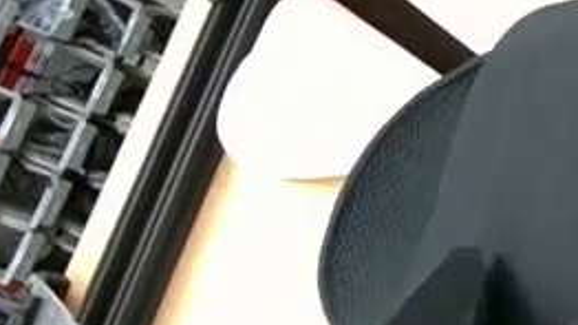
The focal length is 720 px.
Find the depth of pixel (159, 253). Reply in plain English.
It's 0.474 m away.
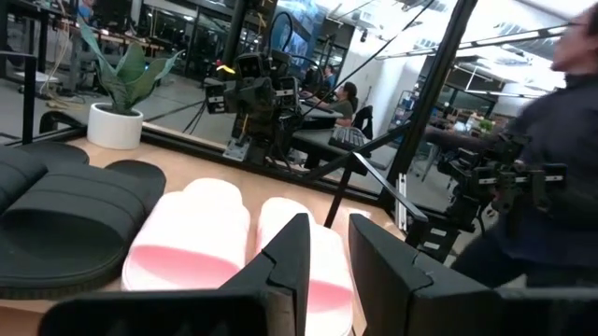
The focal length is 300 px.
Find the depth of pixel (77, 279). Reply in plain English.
It's 0.216 m away.
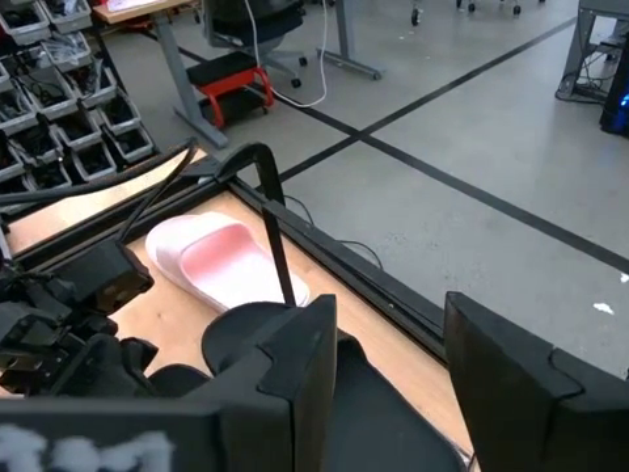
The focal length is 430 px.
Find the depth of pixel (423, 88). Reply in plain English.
It's 2.659 m away.
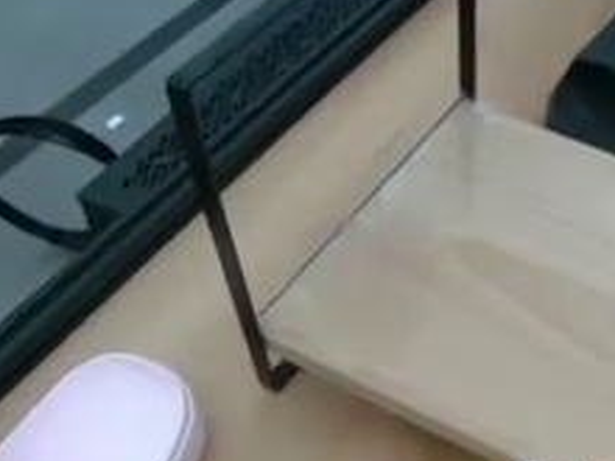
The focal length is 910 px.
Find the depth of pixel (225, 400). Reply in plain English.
It's 0.455 m away.
